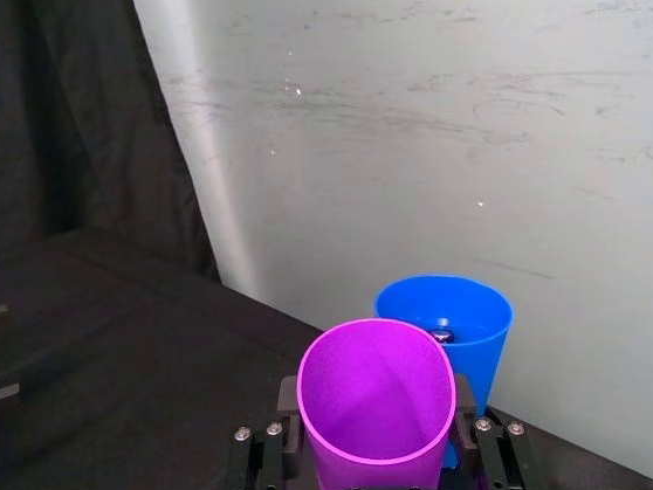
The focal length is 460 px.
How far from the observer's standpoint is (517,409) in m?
0.76

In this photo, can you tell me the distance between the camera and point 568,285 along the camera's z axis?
0.60 meters

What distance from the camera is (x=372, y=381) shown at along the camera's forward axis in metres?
0.17

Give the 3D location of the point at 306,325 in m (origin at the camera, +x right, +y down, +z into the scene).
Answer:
(-0.022, 0.088, 0.503)

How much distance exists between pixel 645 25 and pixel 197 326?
557mm

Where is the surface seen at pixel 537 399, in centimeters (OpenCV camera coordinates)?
(33.7, 24.7, 72.2)

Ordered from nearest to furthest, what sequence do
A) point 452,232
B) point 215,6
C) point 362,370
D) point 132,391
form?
point 362,370, point 132,391, point 452,232, point 215,6

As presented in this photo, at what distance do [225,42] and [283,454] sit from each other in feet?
2.69

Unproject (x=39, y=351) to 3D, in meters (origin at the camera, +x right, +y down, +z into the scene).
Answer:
(-0.313, 0.117, 0.510)

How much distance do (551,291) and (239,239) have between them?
0.68 m

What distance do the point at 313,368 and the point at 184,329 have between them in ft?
1.30

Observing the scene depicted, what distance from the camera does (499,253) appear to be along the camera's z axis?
0.65 metres

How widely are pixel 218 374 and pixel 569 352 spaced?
19.49 inches

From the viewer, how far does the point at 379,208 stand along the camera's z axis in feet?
2.48

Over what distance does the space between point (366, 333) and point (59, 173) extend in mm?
793

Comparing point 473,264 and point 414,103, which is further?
point 473,264

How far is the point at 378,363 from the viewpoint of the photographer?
0.17m

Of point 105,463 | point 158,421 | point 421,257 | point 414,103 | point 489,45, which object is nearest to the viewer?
point 105,463

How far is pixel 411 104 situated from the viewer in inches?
25.11

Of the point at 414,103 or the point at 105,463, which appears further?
the point at 414,103

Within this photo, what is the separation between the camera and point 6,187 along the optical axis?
72.6cm

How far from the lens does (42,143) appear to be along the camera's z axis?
74.8 centimetres

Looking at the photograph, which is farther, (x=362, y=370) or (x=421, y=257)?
(x=421, y=257)
